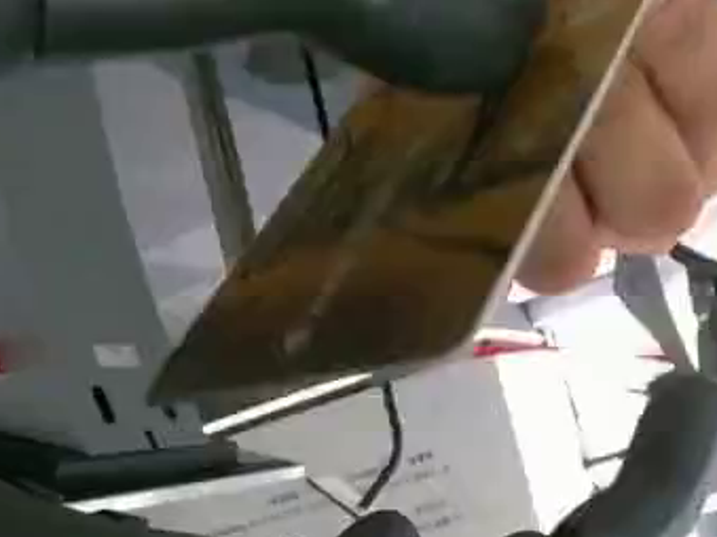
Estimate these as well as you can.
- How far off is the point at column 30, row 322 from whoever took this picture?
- 110.0 cm
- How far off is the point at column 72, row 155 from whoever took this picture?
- 125.4 cm
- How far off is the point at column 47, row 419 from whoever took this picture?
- 107.7 cm
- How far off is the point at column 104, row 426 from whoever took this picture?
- 109.1 cm
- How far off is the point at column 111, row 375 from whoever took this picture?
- 114.1 cm
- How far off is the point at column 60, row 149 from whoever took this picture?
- 124.0 cm
